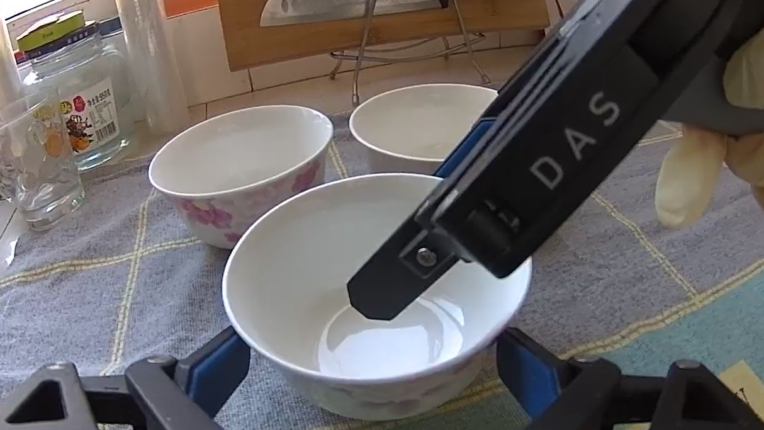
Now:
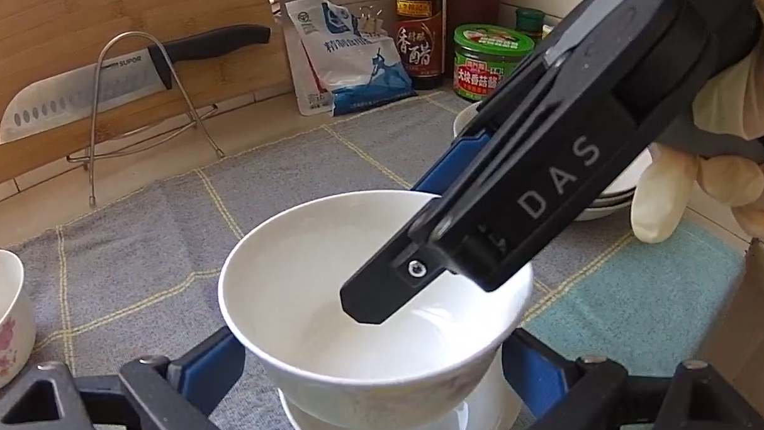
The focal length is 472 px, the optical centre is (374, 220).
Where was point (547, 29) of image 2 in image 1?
out of view
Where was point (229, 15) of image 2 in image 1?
out of view
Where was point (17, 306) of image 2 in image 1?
[326, 152]
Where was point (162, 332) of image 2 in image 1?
hidden
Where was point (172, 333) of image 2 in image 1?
hidden
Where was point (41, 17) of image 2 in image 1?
out of view
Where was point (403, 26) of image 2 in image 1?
out of view
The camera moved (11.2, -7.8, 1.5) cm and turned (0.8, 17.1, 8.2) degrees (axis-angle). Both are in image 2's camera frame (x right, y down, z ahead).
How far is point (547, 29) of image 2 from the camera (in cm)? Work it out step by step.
Same point in image 1: out of view, so can't triangulate
Depth ≈ 53.6 cm
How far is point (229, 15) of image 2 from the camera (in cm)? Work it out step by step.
Same point in image 1: out of view, so can't triangulate
Depth ≈ 45.4 cm
